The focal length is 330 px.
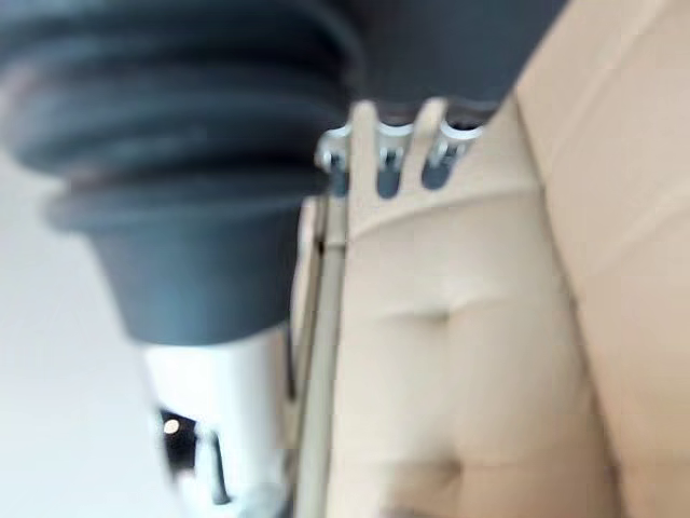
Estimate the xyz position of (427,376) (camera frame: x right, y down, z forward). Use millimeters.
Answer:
(140, 161, 501)

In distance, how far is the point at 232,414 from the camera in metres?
0.12

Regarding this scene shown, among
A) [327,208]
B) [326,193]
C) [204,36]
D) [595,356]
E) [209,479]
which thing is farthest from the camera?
[327,208]

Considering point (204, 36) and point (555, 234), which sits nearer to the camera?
point (204, 36)

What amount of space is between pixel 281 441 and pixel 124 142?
0.437ft

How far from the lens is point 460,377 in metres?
0.48

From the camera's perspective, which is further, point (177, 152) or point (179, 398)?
point (179, 398)

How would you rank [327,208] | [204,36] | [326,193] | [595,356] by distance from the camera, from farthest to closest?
[327,208], [595,356], [326,193], [204,36]

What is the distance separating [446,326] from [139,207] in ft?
1.72

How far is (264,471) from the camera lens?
142 mm

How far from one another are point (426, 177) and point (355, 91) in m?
0.12

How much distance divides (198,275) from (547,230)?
580 millimetres

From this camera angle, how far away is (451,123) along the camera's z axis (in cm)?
12.3

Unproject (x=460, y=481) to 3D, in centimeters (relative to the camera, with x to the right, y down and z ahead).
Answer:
(16.0, 27.0, 41.8)

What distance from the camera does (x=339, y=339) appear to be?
649 millimetres

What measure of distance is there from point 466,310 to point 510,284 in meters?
0.08

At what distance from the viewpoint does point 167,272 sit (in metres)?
0.06

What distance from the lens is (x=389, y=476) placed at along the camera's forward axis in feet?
1.53

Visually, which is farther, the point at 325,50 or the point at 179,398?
the point at 179,398

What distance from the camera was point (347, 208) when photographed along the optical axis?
799 millimetres

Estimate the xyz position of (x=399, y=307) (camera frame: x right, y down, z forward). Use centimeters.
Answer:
(11.3, 6.4, 58.4)

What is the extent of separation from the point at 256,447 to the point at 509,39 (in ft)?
0.50

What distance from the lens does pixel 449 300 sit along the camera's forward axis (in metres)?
0.54
